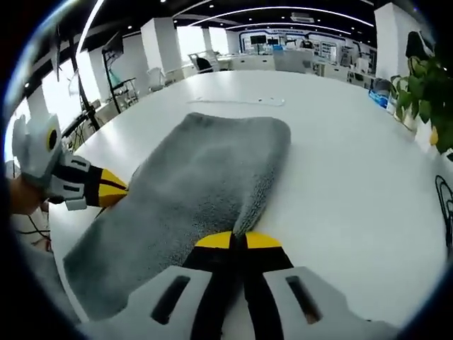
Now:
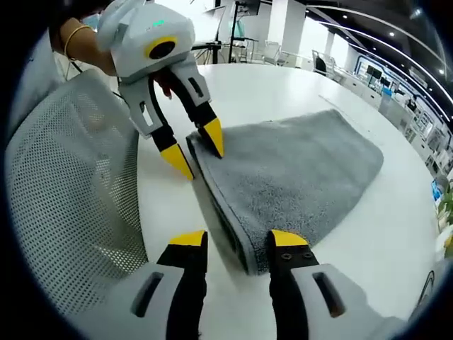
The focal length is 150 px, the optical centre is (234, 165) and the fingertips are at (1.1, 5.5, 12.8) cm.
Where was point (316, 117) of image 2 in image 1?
[166, 141]
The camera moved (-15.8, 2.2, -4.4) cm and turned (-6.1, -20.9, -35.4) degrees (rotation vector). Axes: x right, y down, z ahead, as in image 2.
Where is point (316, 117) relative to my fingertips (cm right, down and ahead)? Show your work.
Same point in image 1: (166, 141)
Lens distortion: too large to triangulate
Estimated depth ≈ 26.5 cm
Right of the camera ≈ 17.1 cm
Down from the camera ≈ -10.0 cm
From the fingertips = (right, down, depth) − fingertips = (17.1, -10.0, 26.5) − (1.1, 5.5, 12.8) = (16.0, -15.5, 13.7) cm
Between the fingers? no
